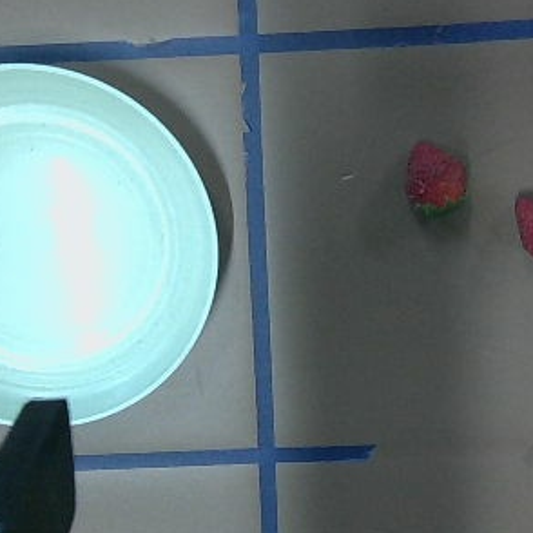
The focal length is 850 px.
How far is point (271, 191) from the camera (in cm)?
46.1
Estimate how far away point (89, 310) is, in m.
0.469
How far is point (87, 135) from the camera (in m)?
0.445
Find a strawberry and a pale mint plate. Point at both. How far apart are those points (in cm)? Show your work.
Strawberry: at (436, 174), depth ≈ 43.1 cm
Pale mint plate: at (28, 243), depth ≈ 46.2 cm
Difference in the image plane ≈ 21.9 cm
Depth difference = 46.2 - 43.1 = 3.1 cm
Distance = √(difference in the image plane² + depth difference²) = √(21.9² + 3.1²) = 22.1 cm
